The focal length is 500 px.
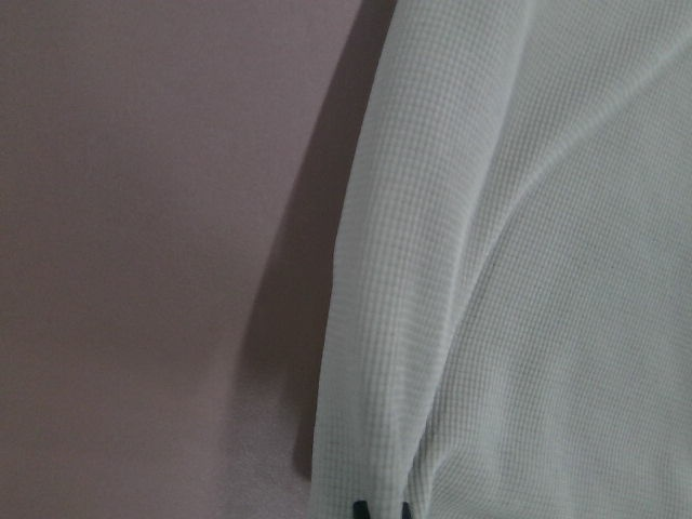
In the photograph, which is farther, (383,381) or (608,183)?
(608,183)

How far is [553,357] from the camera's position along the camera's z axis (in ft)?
0.64

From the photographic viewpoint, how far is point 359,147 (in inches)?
6.23

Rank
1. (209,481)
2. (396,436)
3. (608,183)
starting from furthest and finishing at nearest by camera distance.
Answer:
(608,183), (209,481), (396,436)

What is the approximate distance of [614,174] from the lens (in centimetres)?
20.3

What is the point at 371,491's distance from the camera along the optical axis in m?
0.14

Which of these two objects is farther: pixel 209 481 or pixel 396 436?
pixel 209 481

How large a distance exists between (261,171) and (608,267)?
0.14m

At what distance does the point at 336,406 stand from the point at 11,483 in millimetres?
99

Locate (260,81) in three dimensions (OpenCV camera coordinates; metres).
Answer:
(-0.028, -0.058, 0.162)

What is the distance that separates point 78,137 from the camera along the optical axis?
0.15 m

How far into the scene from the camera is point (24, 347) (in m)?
0.15

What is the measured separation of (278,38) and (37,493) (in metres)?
0.16

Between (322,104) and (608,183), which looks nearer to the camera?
(322,104)

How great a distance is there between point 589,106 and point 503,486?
0.14 metres

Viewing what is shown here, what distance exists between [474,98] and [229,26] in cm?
8.0

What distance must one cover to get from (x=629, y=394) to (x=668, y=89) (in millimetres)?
128

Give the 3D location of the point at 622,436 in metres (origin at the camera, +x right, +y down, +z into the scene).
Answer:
(0.117, 0.074, 0.213)

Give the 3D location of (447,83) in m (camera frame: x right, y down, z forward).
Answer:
(0.031, -0.055, 0.156)

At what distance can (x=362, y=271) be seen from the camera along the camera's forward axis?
149 mm

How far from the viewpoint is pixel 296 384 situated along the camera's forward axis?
0.563 feet

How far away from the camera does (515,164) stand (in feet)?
0.59

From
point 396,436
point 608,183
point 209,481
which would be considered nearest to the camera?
point 396,436
